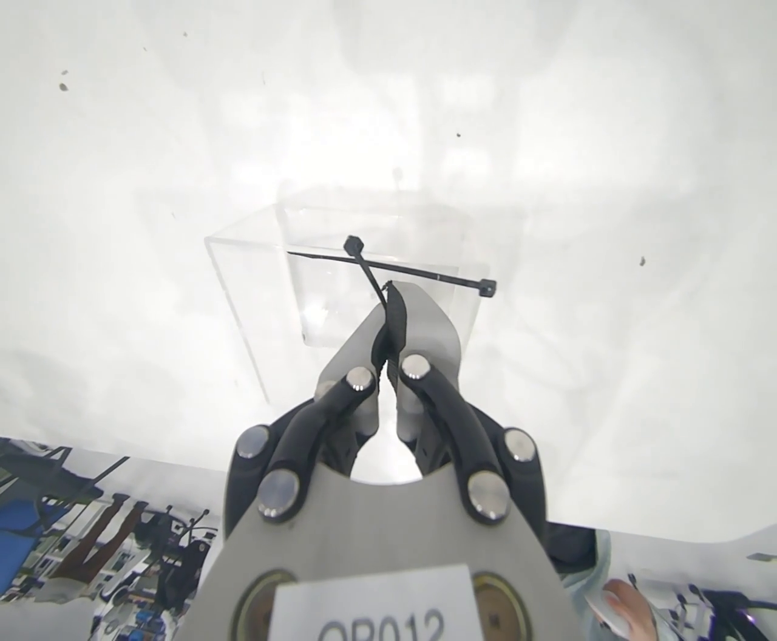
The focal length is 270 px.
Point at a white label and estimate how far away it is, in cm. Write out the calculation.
Location: (430, 604)
Edges: (274, 603), (475, 603)
Size in the image = 475 - 274 = 201 px
True size ≈ 3.3 cm
Distance from the camera = focal length × true size / size in the image = 270 × 3.3 / 201 = 4.4 cm
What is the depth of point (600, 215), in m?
0.107
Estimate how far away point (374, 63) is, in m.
0.089
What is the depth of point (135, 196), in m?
0.128
